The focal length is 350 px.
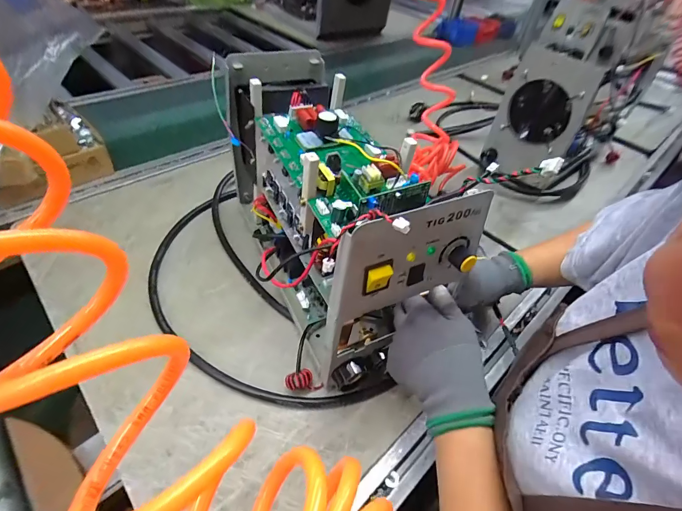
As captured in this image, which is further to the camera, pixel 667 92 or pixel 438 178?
pixel 667 92

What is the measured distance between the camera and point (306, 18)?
4.348 ft

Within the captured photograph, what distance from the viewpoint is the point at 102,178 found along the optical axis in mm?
624

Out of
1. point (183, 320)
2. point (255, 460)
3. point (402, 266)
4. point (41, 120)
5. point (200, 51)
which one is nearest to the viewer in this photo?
point (402, 266)

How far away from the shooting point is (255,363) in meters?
0.42

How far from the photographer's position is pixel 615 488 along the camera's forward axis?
19.6cm

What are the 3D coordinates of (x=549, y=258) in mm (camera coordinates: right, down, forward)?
(253, 3, 426)

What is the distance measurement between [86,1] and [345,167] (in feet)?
4.75

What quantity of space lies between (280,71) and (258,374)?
1.313ft

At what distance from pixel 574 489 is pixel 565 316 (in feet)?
0.46

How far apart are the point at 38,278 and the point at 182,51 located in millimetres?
1096

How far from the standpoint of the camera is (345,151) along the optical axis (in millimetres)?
404

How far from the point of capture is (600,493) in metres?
0.20

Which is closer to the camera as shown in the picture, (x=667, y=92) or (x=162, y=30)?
(x=162, y=30)

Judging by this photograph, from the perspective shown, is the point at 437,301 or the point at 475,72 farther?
the point at 475,72

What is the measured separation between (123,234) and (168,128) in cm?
30.7

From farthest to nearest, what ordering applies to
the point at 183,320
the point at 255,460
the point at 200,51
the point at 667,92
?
the point at 667,92 → the point at 200,51 → the point at 183,320 → the point at 255,460

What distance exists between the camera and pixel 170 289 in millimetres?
473

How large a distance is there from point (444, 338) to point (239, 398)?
23.2 cm

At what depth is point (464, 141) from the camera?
873 millimetres

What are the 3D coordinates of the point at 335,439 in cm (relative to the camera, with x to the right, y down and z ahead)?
(-0.6, 19.5, 37.2)

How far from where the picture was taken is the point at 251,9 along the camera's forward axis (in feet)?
4.66

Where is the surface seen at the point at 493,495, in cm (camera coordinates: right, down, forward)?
(11.3, 17.8, 26.1)
